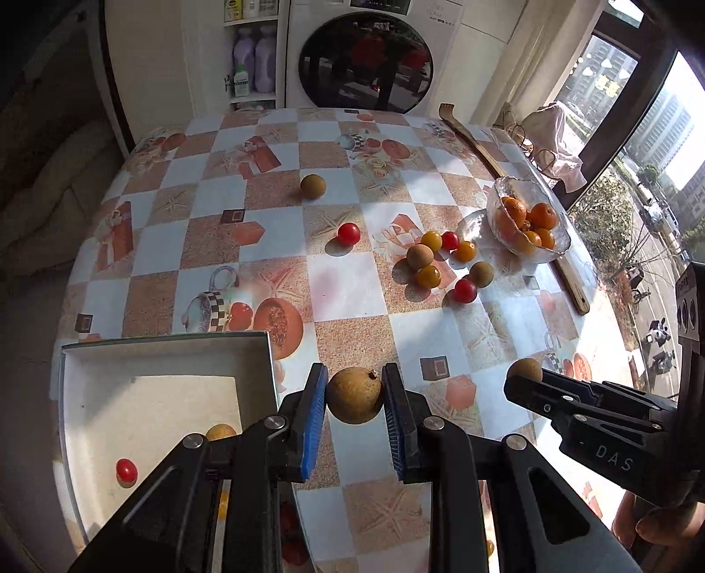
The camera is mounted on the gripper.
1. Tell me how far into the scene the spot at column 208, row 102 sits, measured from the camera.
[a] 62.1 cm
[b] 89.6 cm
[a] 62.1 cm
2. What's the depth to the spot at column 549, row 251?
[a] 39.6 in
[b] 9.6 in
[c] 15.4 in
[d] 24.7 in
[b] 9.6 in
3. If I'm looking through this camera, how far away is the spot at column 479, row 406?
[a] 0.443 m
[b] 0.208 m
[b] 0.208 m
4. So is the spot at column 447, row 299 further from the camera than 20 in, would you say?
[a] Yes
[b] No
[b] No
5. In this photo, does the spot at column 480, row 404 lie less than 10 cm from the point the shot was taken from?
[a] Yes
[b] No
[b] No
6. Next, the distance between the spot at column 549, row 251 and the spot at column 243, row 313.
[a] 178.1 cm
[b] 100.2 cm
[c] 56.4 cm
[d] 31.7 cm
[d] 31.7 cm
